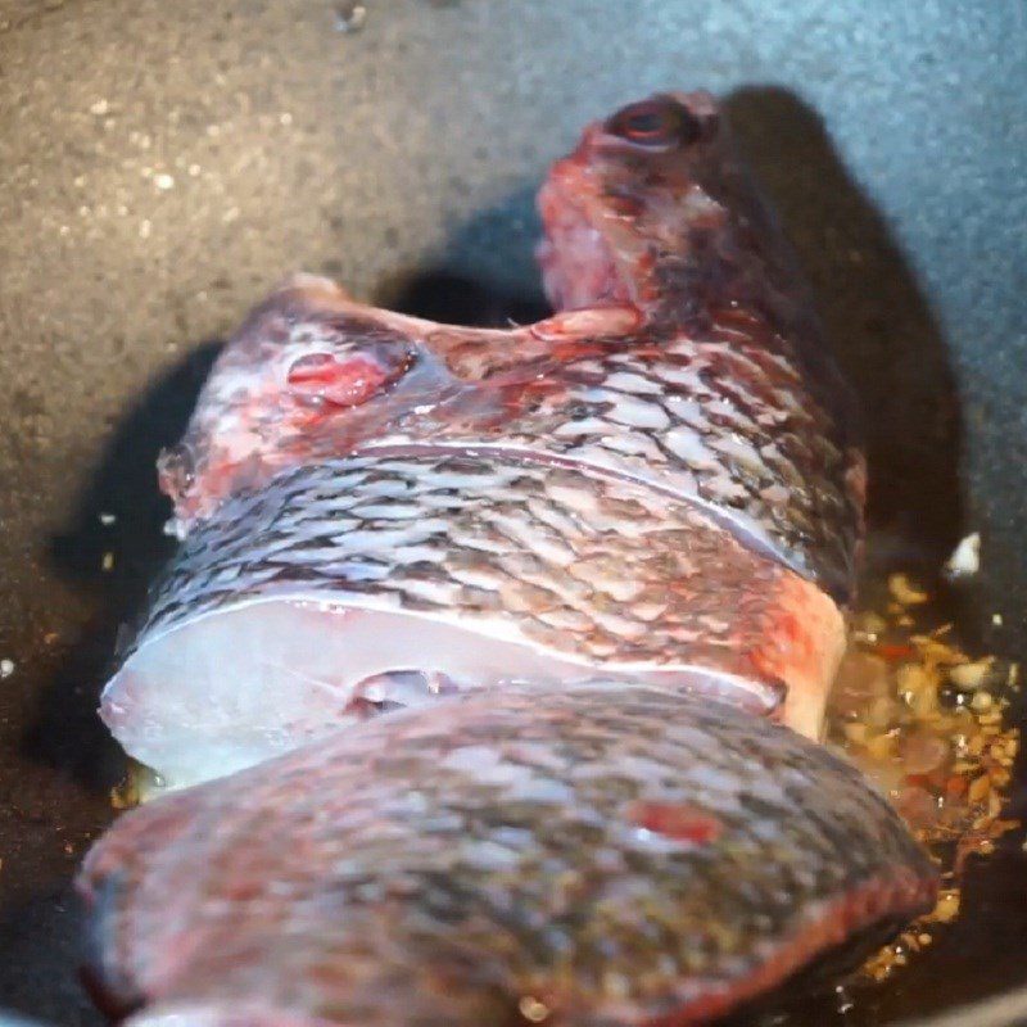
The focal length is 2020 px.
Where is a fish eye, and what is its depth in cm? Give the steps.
Pixel: (655, 125)
Edges: (606, 122), (701, 126)
Apparent span = √((701 − 606)² + (126 − 122)²) = 95 px
Actual span ≈ 1.6 cm
Distance = focal length × actual span ÷ apparent span = 2020 × 1.6 ÷ 95 = 34.0 cm
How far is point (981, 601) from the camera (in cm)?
36.0
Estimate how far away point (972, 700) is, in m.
0.34
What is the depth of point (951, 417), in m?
0.37
